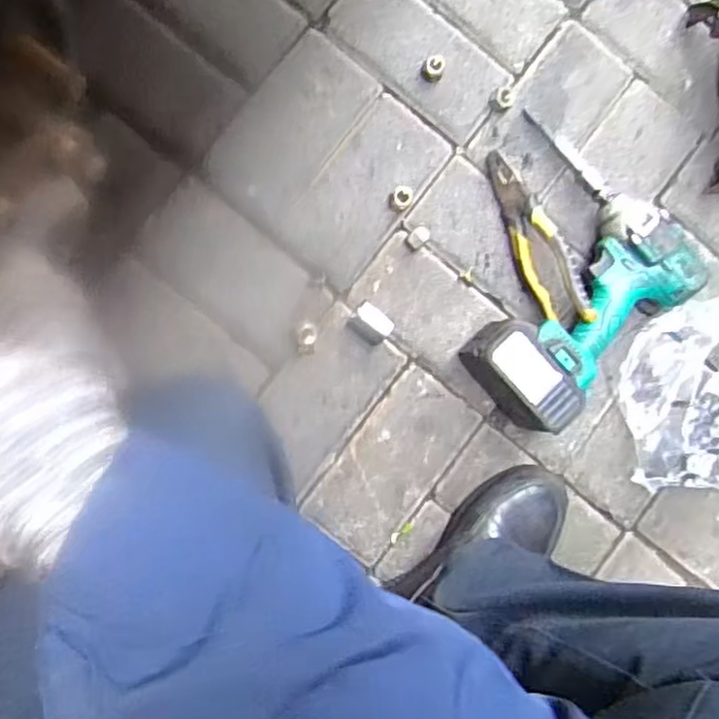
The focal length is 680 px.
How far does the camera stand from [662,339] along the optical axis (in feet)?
2.513

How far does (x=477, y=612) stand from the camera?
1.880ft

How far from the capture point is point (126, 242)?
25.58 inches

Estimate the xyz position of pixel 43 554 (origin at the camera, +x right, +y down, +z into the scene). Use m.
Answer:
(-0.098, 0.060, 0.202)

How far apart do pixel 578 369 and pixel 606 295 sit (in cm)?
8.9

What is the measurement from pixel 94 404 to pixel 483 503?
1.799 feet

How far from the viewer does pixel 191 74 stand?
2.100ft

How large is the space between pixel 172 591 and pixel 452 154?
614 millimetres

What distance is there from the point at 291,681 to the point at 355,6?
68.8 cm

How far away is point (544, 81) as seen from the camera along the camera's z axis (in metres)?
0.744

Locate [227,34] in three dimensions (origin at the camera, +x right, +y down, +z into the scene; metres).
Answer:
(-0.136, -0.333, 0.678)

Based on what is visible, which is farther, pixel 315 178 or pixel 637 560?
pixel 637 560

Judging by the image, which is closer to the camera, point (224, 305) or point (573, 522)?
point (224, 305)

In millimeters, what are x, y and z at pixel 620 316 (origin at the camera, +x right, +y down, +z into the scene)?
(263, -44, 714)

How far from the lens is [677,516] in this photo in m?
0.789

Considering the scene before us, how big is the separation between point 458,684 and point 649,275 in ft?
1.894

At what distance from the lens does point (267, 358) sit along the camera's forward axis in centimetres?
67.7

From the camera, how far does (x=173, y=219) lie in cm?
65.9

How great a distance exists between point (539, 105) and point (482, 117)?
2.50 inches

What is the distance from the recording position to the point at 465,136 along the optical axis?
728mm

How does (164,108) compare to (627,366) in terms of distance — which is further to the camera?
(627,366)
